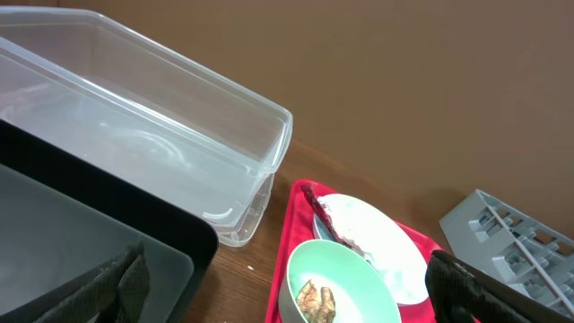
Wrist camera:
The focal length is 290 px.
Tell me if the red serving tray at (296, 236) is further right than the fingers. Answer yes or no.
Yes
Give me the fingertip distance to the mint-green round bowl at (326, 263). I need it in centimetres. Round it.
24 centimetres.
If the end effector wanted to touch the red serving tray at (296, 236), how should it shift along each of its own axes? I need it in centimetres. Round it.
Right: 1 centimetre, down: 18 centimetres, forward: 22 centimetres.
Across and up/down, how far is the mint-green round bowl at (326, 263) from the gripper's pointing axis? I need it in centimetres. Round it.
Right: 4 centimetres, down: 17 centimetres.
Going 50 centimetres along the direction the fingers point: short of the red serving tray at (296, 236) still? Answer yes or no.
No
